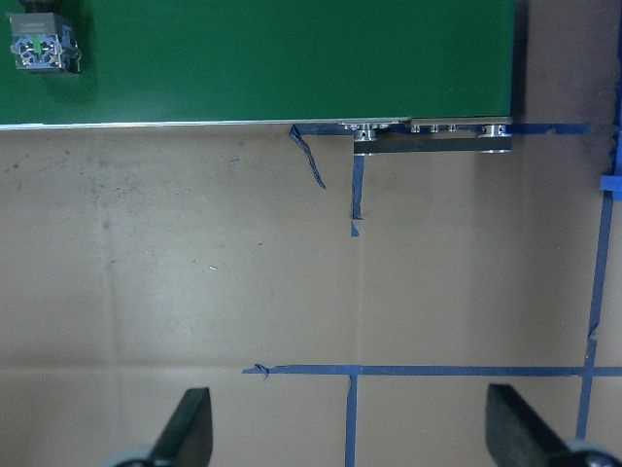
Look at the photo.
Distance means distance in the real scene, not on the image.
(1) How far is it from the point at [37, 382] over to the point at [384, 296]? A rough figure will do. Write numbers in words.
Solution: thirty-seven centimetres
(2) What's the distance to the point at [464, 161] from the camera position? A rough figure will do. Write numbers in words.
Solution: forty-two centimetres
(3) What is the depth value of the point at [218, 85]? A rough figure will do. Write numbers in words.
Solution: thirty-five centimetres
